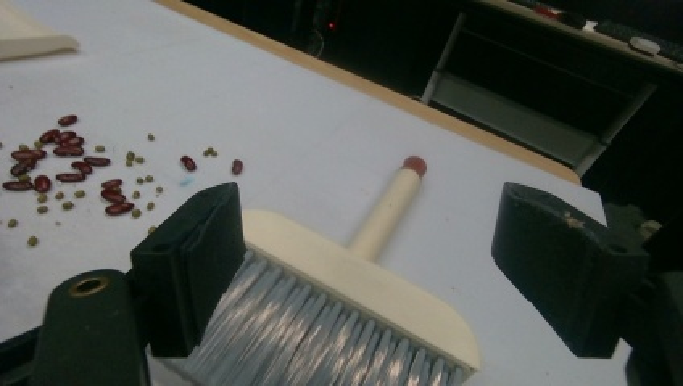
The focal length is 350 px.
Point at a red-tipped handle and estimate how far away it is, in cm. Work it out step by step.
Location: (395, 200)
Edge pixels: (379, 200), (402, 215)
Apparent span = sqrt((402 - 379)**2 + (215 - 200)**2) = 27 px
Actual span ~ 2.2 cm
Depth = focal length * actual span / apparent span = 350 * 2.2 / 27 = 28.5 cm
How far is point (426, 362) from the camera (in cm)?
16.8
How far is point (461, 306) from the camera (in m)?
0.229
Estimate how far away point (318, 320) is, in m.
0.176
